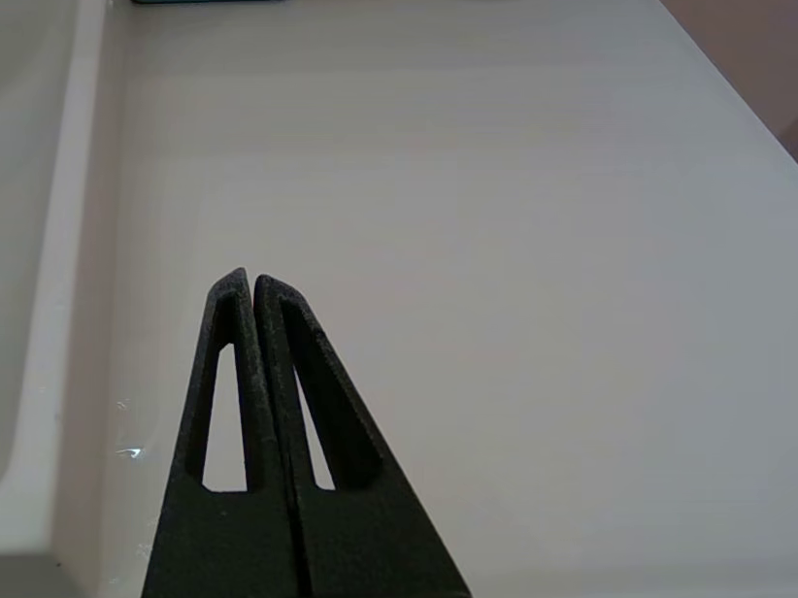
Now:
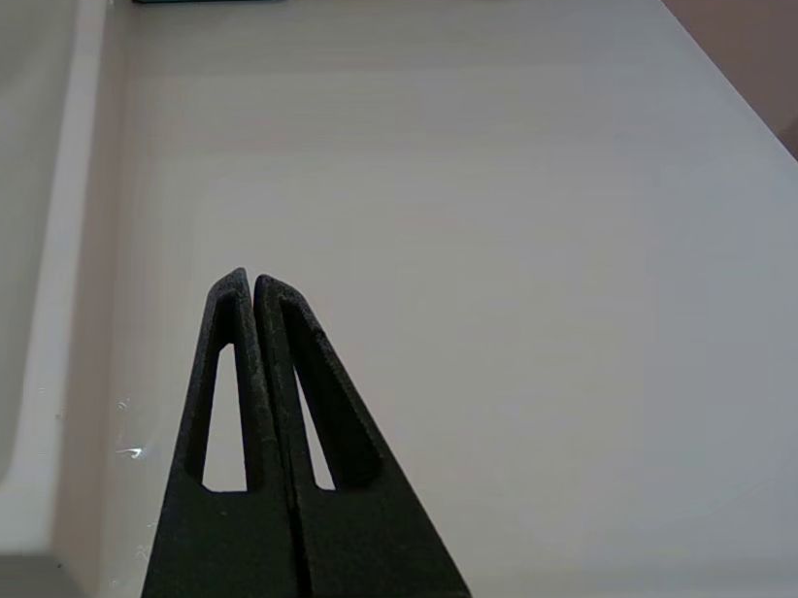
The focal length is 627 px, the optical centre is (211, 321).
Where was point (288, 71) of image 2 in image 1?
[287, 71]
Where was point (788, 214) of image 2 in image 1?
[786, 214]
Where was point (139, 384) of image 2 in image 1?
[138, 384]
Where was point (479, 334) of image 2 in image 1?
[477, 334]
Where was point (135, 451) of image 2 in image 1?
[134, 451]
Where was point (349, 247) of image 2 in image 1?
[347, 247]
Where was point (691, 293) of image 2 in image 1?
[689, 293]
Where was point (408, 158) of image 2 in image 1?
[406, 159]
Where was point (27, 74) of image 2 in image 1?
[27, 74]
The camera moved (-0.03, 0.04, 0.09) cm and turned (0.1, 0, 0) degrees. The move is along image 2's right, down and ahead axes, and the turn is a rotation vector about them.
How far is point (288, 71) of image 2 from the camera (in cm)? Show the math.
Match in image 1: (287, 71)
Lens distortion: small
Corrected for the turn = (287, 71) rotated by (-0.1, 0, 0) degrees = (287, 72)
Shift in x = 287 - 288 = -1 px, too small to triangulate
Estimated depth ≈ 39.3 cm
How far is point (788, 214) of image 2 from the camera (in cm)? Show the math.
Match in image 1: (786, 214)
Lens distortion: too large to triangulate
Estimated depth ≈ 32.7 cm
